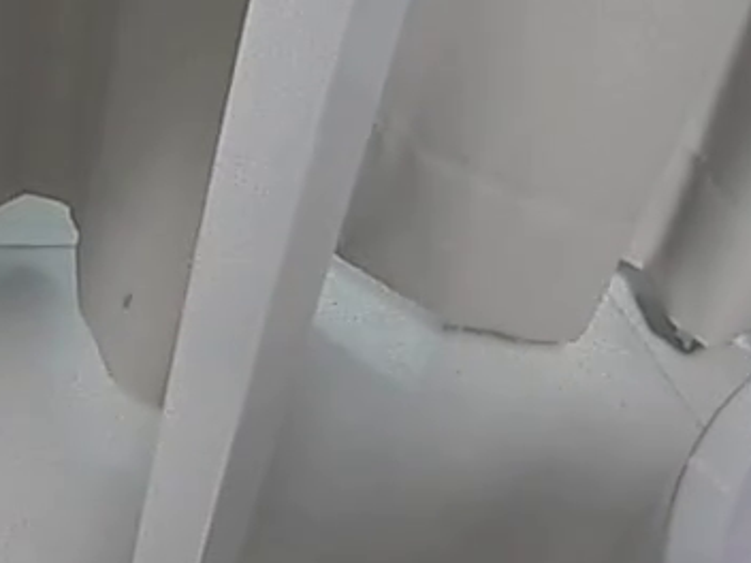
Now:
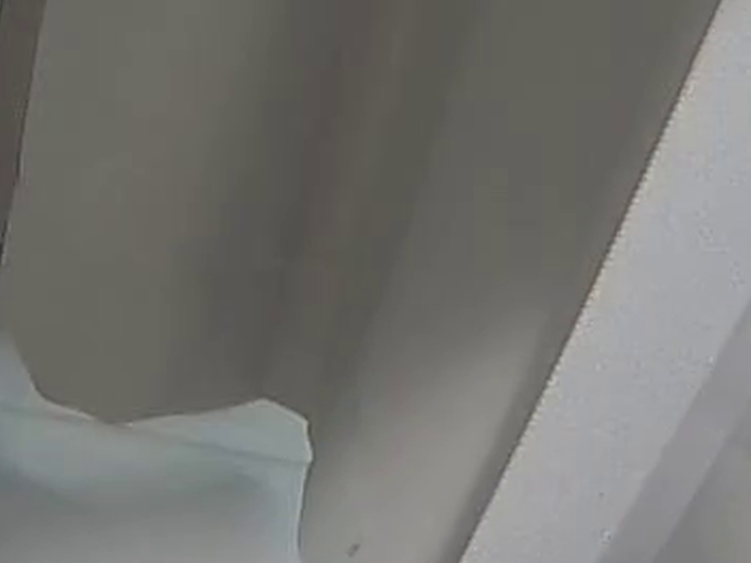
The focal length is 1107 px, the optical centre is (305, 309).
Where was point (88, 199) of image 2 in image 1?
out of view
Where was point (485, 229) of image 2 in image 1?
[181, 1]
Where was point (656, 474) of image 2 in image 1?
[317, 154]
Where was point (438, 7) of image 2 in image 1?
out of view
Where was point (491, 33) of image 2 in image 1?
out of view
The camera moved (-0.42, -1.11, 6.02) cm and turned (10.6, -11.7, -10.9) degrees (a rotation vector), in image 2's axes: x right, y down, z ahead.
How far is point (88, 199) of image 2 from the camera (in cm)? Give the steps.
In image 1: out of view, so can't triangulate
Depth by eye ≈ 43.3 cm
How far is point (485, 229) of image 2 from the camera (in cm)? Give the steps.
In image 1: (181, 1)
Lens distortion: too large to triangulate
Depth by eye ≈ 32.4 cm
